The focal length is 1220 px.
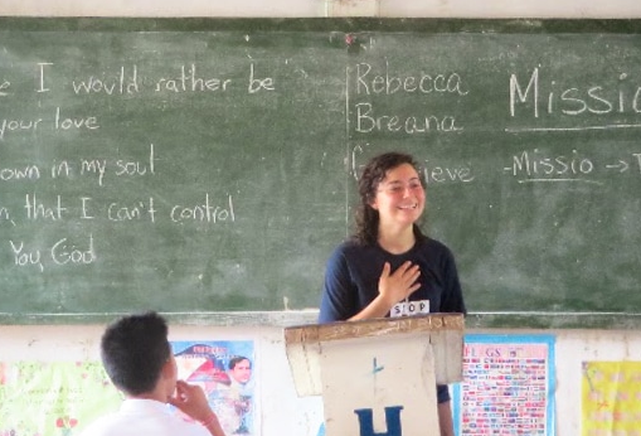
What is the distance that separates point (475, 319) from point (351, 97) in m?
0.91

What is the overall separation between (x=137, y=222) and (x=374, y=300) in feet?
5.30

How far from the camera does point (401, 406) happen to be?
225cm

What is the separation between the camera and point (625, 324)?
4.35 m

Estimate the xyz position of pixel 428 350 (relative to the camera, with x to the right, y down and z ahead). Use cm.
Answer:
(20, 25, 226)

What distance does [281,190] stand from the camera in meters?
4.41

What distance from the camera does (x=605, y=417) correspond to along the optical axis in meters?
4.42

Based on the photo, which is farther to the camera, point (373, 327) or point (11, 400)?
point (11, 400)

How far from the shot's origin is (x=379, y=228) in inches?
130

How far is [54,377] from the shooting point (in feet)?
14.8

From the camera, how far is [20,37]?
4471 mm

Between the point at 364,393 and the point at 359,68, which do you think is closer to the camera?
the point at 364,393

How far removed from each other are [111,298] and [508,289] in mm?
1435

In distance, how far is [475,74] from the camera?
4.40 meters

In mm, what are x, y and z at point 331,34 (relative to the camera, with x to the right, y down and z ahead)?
(42, -656, 4420)

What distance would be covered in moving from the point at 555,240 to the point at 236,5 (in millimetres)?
1430

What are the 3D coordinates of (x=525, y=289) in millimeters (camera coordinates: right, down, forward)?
(741, 256, 4377)

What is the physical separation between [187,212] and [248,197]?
230mm

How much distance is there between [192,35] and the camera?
445cm

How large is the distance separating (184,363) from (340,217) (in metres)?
0.79
